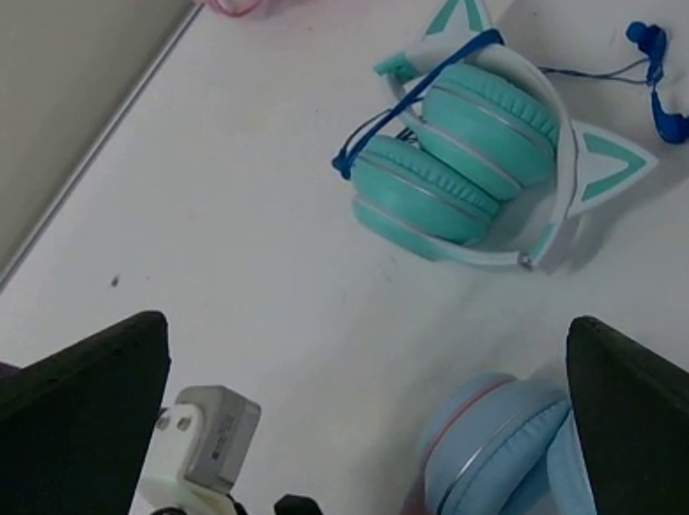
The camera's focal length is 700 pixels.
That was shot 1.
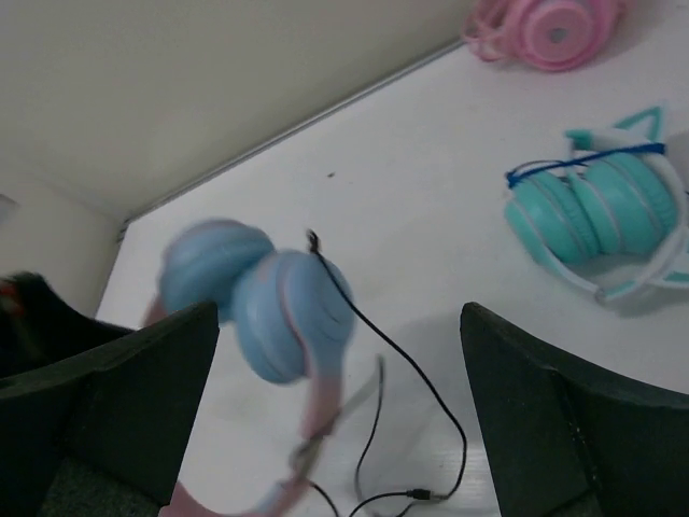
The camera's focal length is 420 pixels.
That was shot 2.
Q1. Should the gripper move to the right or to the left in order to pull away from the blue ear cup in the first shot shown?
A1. left

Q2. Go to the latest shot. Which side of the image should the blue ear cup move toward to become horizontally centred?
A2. right

